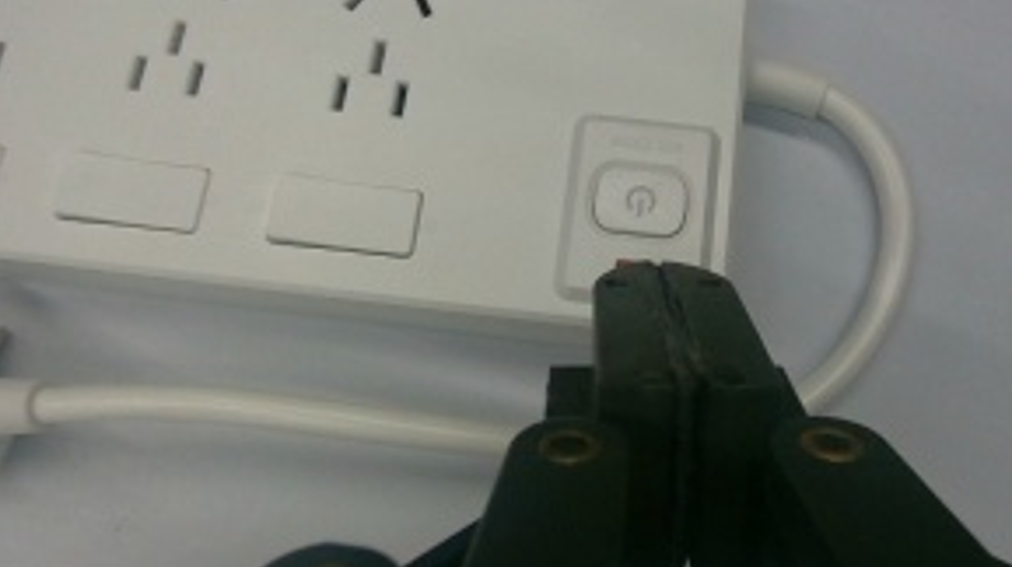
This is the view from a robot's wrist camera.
What width must the gripper clear to close on the small button at pixel (639, 197) (mm)? Answer in a sentence. Answer: It measures about 18mm.
Say how far the small button at pixel (639, 197) is from the white power strip at pixel (348, 113). [mm] Answer in a sentence. Answer: It comes to 63mm.
depth from camera for the small button at pixel (639, 197)
[mm] Answer in a sentence. Answer: I'd estimate 149mm.
